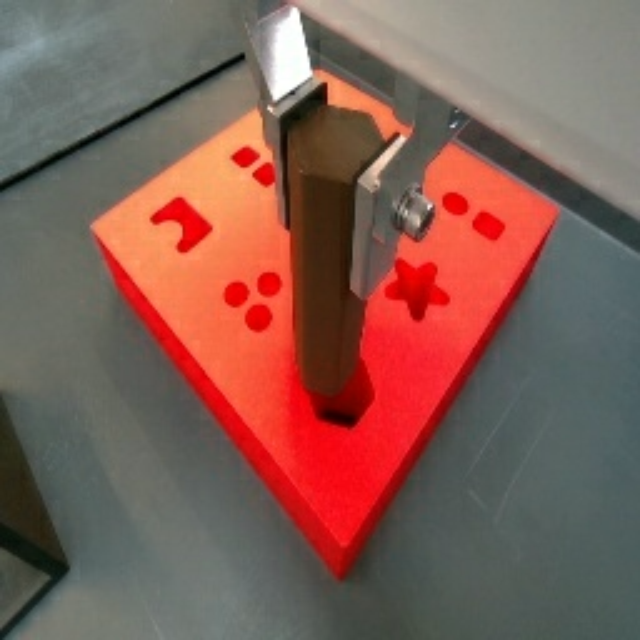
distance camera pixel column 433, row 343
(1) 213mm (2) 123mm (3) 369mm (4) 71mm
1
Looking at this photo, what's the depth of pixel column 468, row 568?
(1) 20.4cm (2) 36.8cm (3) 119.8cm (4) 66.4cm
1
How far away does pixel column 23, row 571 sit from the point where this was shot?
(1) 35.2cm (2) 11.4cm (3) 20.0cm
3
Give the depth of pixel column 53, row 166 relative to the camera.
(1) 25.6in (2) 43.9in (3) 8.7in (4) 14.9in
4
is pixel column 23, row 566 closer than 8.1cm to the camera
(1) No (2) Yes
1
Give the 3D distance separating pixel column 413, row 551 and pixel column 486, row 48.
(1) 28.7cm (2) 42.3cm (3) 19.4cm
3
